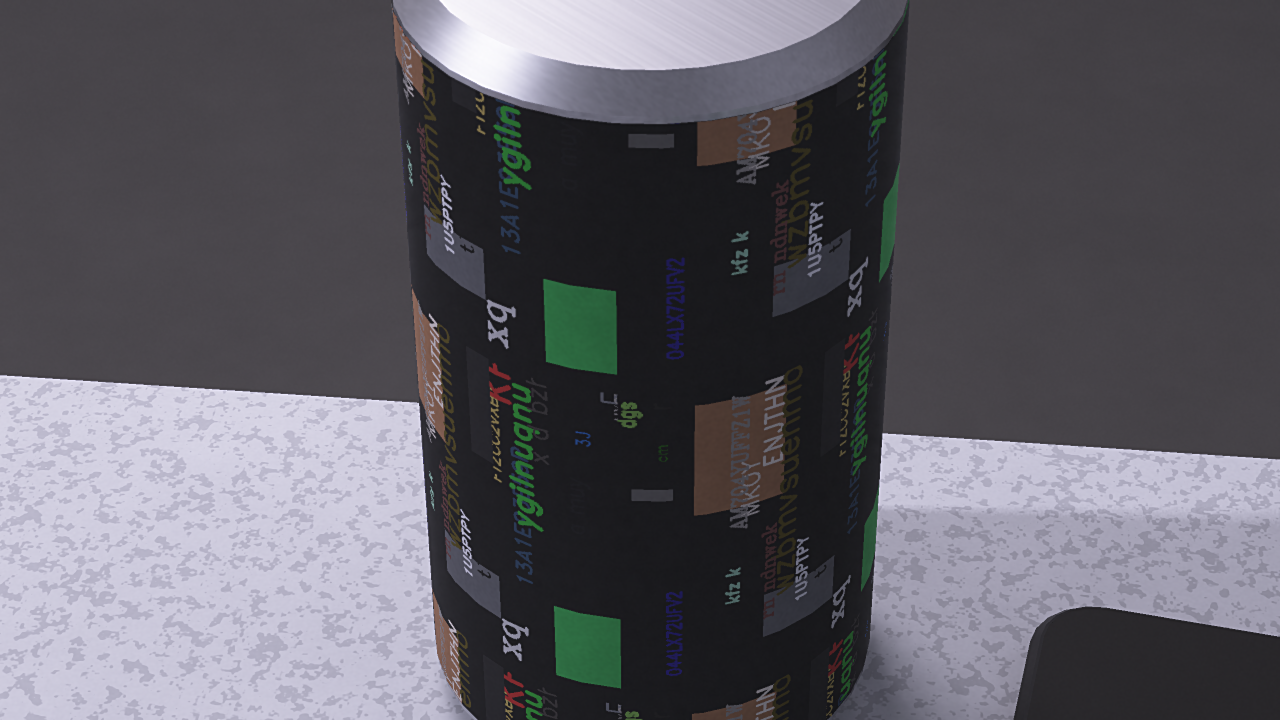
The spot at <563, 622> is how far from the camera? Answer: About 38.6 cm.
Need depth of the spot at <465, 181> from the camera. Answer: About 34.9 cm.
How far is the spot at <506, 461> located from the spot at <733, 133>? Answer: About 6.2 cm.
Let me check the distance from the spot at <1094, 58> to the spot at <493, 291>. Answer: About 139.5 cm.
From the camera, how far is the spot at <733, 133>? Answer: About 33.6 cm.
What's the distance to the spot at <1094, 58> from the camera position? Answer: About 170.9 cm.
